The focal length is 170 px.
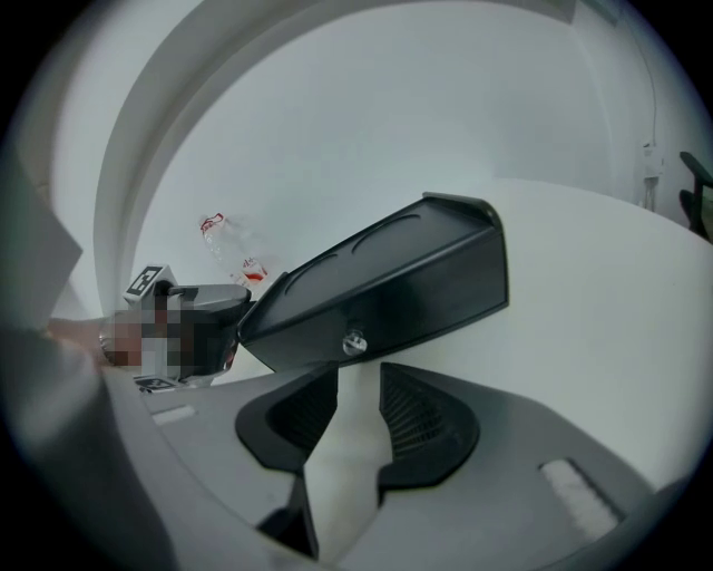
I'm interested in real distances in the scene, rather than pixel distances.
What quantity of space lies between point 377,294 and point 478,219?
86mm

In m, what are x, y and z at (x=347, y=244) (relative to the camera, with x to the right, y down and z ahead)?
(-0.014, -0.046, 0.199)

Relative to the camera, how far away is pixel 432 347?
0.123 metres

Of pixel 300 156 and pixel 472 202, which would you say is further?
pixel 300 156

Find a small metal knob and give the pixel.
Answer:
(354, 344)

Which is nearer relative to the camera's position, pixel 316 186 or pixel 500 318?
pixel 500 318

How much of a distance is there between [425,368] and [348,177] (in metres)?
0.381

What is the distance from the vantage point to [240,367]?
0.901ft

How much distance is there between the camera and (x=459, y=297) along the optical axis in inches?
4.37

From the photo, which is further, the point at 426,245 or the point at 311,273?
the point at 311,273

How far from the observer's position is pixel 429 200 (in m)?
0.175

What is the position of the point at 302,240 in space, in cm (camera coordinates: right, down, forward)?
(-14.4, -10.9, 41.4)

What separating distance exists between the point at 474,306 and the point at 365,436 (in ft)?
0.407

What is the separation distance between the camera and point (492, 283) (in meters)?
0.103

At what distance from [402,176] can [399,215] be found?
0.228 metres

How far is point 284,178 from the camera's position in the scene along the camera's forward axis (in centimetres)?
33.4

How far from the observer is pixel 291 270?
458 millimetres

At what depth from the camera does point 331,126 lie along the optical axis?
27.9 centimetres
